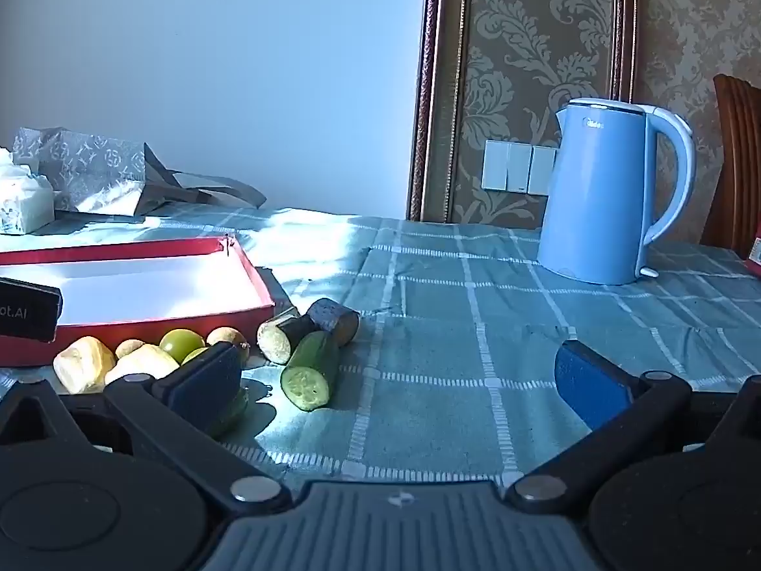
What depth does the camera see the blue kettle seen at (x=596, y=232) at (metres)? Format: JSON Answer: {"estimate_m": 0.580}
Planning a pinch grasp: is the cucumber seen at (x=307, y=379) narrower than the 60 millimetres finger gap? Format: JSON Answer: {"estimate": true}
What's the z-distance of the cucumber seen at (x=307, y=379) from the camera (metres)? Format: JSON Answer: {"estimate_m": 0.295}
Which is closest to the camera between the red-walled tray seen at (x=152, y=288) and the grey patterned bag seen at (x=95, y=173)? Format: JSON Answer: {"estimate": "red-walled tray"}
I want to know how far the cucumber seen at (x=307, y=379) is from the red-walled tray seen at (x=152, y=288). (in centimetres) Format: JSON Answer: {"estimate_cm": 24.3}
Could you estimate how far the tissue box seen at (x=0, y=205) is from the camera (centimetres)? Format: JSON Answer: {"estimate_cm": 53.1}
